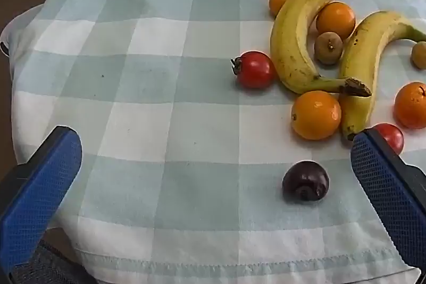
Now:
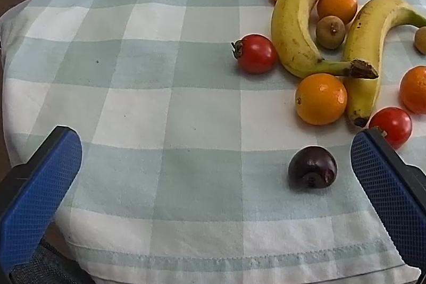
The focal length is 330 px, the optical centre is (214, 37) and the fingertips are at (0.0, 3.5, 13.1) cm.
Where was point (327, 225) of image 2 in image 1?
[318, 236]
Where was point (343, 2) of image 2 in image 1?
[342, 18]
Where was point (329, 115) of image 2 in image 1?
[323, 130]
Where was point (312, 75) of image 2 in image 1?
[308, 92]
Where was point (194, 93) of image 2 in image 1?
[195, 109]
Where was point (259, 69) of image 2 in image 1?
[257, 85]
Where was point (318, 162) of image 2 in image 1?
[311, 176]
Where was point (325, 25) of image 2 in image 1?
[323, 41]
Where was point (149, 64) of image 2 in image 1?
[152, 79]
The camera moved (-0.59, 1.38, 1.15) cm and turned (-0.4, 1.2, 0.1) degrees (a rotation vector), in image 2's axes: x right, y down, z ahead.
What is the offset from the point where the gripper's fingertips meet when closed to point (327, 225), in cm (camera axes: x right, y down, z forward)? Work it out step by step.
Match in image 1: (318, 236)
Lens distortion: large, but it mostly cancels out here
Corrected for the turn = (318, 236) rotated by (0.4, -1.2, -0.1) degrees = (310, 231)
Disparity in x = 310 - 327 = -17 px
Pixels from centre = 310 - 214 = 96 px
Depth = (focal length * move right - pixels from centre * move ahead) / disparity = (330 * (-0.59) - 96 * 1.15) / (-17) = (-194.7 - 110.4) / (-17) = -305.1 / (-17) = 17.9 cm
Right of the camera: about 7.3 cm
Down from the camera: about 12.2 cm
Offset = (right, down, depth) - fingertips = (7.3, 12.2, 17.9) - (0.0, 3.5, 13.1) = (7.3, 8.7, 4.8) cm
Between the fingers? no
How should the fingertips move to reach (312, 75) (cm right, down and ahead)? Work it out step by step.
Match in image 1: (308, 92)
Lens distortion: too large to triangulate
Depth: about 25.1 cm
Right of the camera: about 7.7 cm
Down from the camera: about 3.0 cm
Offset = (right, down, depth) - fingertips = (7.7, 3.0, 25.1) - (0.0, 3.5, 13.1) = (7.7, -0.5, 12.0) cm
Between the fingers? no
